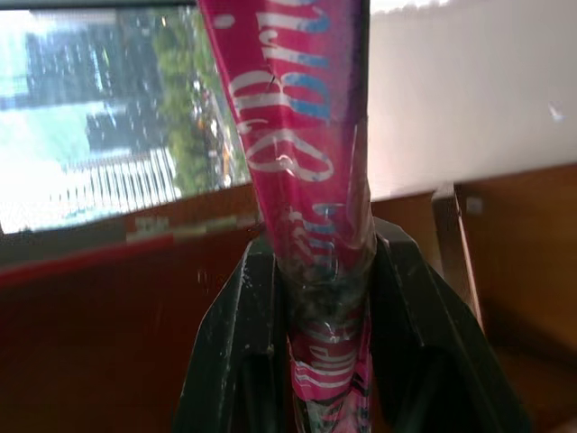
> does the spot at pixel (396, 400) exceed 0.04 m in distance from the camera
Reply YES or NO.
YES.
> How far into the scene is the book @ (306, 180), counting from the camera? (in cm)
6 cm, roughly.
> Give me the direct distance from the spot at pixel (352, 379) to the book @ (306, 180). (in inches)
It's about 2 in.
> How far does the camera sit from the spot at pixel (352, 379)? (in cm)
It's about 8 cm away.
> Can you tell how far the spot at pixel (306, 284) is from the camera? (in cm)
Somewhere near 7 cm.
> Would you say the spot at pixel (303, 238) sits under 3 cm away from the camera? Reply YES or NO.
NO.
